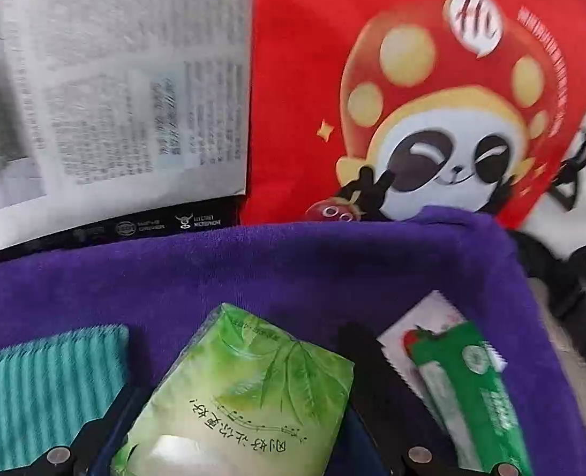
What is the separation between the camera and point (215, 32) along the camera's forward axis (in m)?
0.106

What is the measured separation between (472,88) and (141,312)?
201 mm

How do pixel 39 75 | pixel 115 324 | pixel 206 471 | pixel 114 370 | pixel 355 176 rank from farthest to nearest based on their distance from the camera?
pixel 355 176, pixel 115 324, pixel 114 370, pixel 39 75, pixel 206 471

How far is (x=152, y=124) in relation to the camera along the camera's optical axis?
12.2cm

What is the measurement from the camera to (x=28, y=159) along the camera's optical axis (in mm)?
105

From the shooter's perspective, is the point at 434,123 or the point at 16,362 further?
the point at 434,123

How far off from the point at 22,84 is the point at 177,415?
0.135 m

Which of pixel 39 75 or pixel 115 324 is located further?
pixel 115 324

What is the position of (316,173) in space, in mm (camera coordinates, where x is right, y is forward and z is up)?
(12, 161, 32)

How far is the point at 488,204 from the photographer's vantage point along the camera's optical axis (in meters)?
0.199

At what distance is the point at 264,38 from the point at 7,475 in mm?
167

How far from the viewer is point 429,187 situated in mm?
176

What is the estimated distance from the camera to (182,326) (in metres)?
0.146

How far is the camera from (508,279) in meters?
0.170

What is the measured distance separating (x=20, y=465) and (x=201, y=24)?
188 mm

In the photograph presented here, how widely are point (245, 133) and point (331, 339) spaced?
0.106 meters

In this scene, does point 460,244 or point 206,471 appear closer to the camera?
point 206,471

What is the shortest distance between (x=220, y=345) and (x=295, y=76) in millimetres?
109

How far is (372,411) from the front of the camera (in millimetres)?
89

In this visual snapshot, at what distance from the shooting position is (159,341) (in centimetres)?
13.9

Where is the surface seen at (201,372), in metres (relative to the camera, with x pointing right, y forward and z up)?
(-0.027, 0.089, -0.040)

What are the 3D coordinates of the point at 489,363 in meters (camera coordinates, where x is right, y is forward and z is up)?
(0.116, 0.155, -0.063)

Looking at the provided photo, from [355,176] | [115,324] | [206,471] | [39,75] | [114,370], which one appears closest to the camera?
[206,471]
